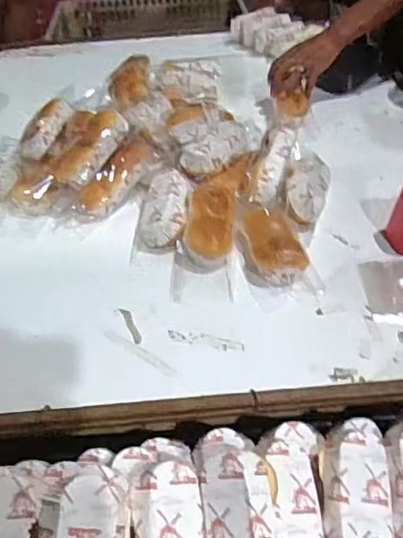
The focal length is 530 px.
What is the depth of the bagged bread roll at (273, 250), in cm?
78.7
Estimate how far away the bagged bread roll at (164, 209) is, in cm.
84.7
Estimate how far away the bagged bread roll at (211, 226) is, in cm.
80.5
